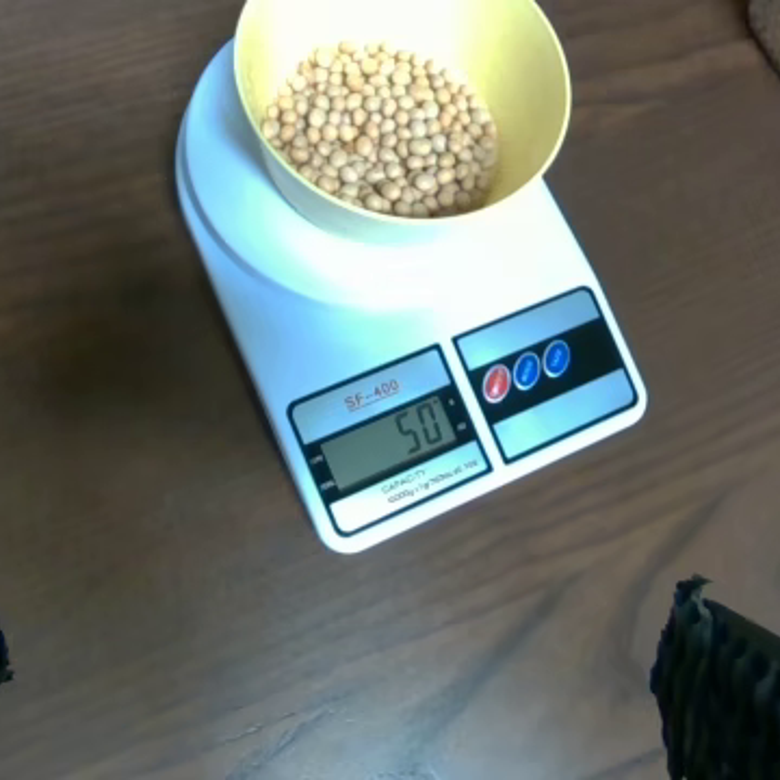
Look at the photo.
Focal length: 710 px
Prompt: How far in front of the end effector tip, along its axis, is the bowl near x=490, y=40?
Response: Approx. 23.5cm.

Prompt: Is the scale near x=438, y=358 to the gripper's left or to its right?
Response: Right.

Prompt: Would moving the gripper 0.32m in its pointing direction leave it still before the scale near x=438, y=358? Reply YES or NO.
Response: NO.

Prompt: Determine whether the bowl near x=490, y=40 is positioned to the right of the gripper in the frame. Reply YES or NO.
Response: YES.

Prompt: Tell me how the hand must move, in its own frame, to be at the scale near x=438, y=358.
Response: 4.1cm right, 4.0cm down, 18.7cm forward.

